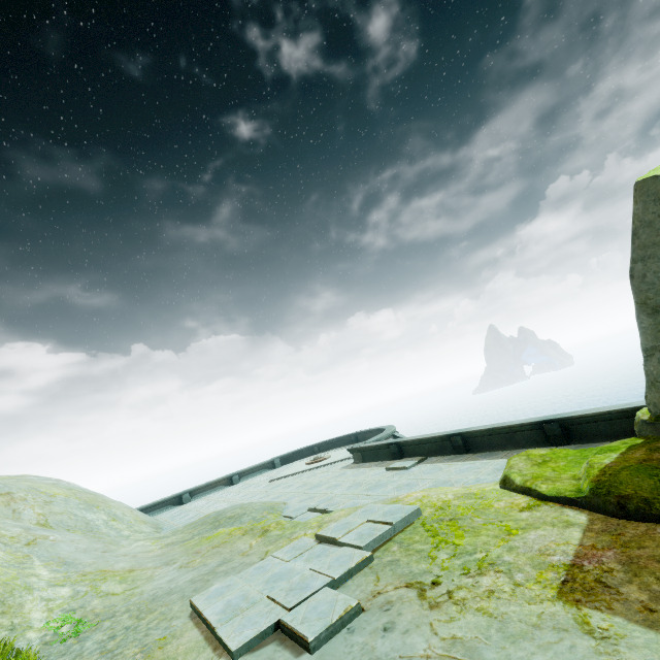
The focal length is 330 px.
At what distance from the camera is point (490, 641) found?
3.18m

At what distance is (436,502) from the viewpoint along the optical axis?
282 inches

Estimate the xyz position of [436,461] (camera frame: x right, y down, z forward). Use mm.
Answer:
(4354, 5363, 13461)

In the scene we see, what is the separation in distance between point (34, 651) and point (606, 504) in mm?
9042

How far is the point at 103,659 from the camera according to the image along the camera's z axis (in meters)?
4.92

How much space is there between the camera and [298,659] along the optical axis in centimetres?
378

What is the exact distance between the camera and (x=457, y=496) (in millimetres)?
7148

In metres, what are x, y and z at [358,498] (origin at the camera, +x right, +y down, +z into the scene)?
(1.00, 5.94, 11.62)

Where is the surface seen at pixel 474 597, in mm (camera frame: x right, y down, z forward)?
(1692, 3125, 3854)

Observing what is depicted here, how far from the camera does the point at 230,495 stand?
832 inches

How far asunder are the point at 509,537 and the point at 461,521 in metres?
1.12

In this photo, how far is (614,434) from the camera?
9.52 meters

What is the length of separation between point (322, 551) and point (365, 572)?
1.31 m

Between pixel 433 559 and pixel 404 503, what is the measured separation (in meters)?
2.88

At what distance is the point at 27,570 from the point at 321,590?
815 cm

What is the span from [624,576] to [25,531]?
561 inches

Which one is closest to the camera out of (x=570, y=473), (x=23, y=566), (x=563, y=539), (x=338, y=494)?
(x=563, y=539)

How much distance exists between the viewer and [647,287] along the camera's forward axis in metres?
7.12

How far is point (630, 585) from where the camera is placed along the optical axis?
3324mm

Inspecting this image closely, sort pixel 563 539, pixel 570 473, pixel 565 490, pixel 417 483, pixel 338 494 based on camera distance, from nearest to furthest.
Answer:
pixel 563 539, pixel 565 490, pixel 570 473, pixel 417 483, pixel 338 494

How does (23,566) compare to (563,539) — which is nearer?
(563,539)

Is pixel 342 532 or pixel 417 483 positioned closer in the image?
pixel 342 532

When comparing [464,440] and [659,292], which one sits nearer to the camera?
[659,292]
